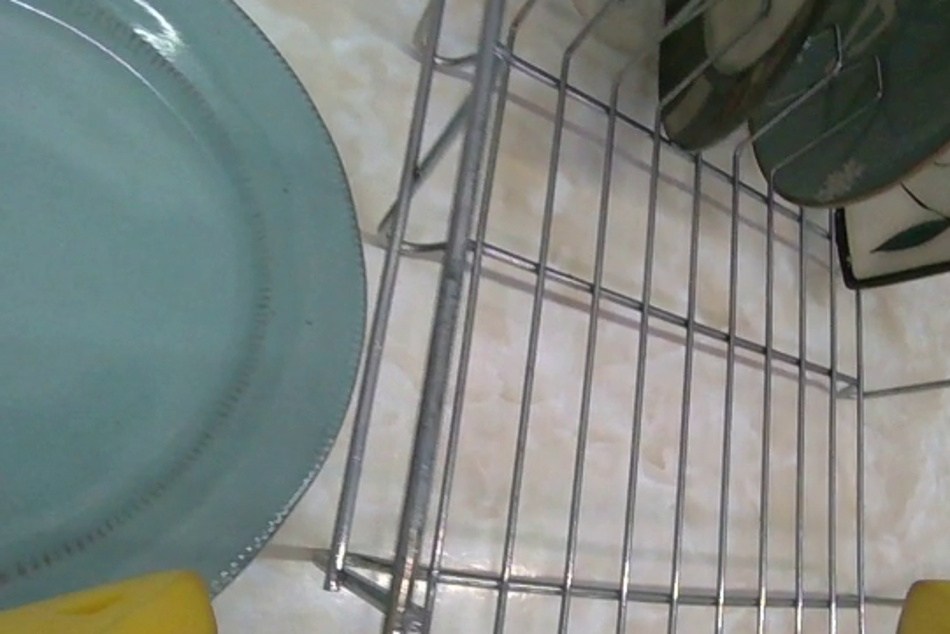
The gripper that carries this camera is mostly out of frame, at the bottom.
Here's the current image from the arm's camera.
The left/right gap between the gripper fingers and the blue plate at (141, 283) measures 11.7 cm to the left.
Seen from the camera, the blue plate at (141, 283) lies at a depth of 19.4 cm.
